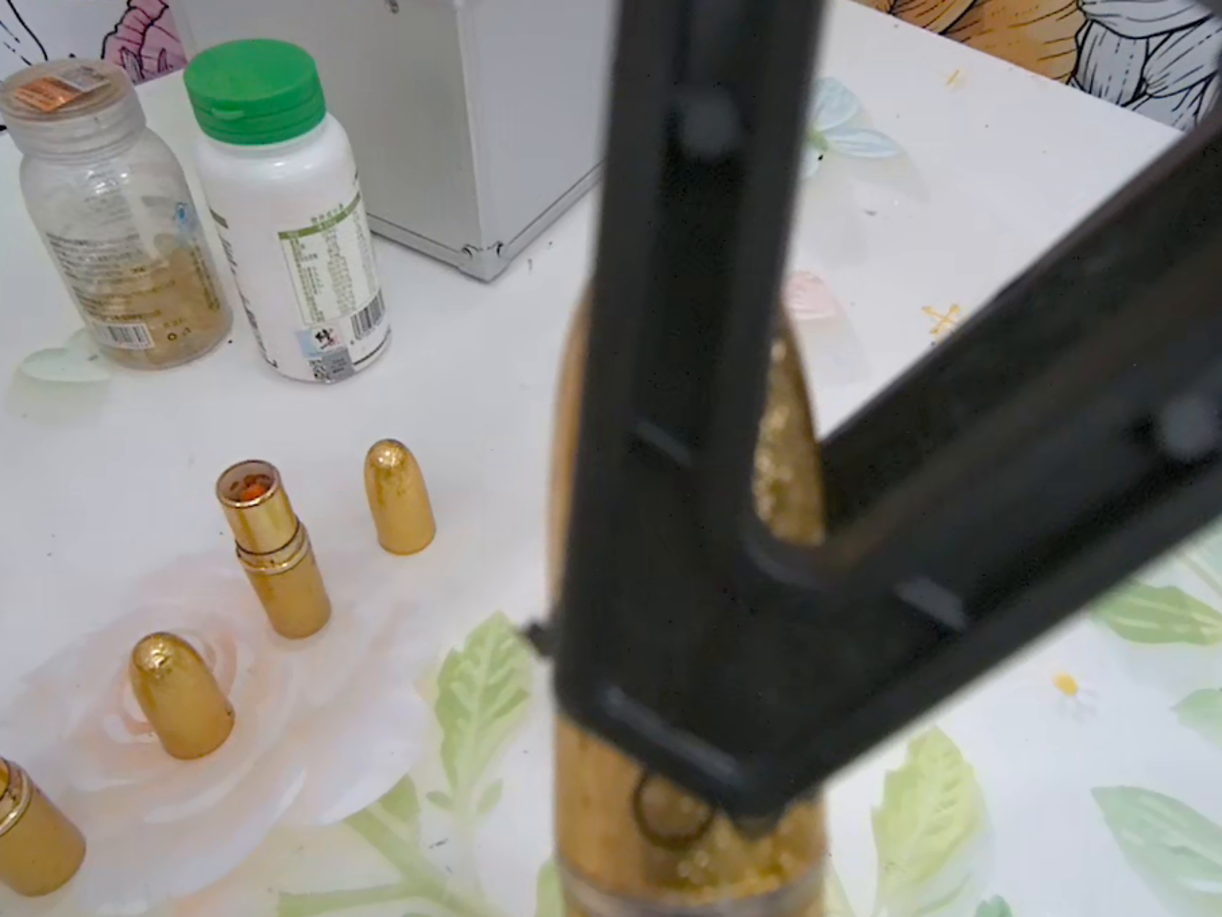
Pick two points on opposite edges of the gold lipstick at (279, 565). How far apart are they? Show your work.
Real size ≈ 5.8 cm
Edges: (243, 461), (304, 635)
Size in pixels = sqrt((304 - 243)^2 + (635 - 461)^2) = 184 px
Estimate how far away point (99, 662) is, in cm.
28.1
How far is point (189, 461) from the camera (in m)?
0.333
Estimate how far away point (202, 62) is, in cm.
29.4
